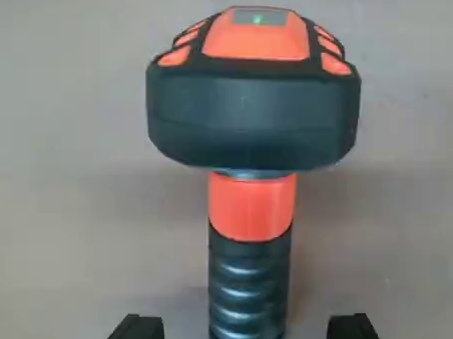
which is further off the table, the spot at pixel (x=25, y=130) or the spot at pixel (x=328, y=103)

The spot at pixel (x=328, y=103).

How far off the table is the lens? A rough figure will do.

20 cm.

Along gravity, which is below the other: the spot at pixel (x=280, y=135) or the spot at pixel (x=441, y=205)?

The spot at pixel (x=441, y=205).

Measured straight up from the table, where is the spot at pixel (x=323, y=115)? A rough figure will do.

10 cm.

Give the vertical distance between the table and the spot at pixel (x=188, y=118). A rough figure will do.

10 cm.

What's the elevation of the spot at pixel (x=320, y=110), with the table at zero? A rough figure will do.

10 cm.

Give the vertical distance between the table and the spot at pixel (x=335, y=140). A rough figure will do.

10 cm.

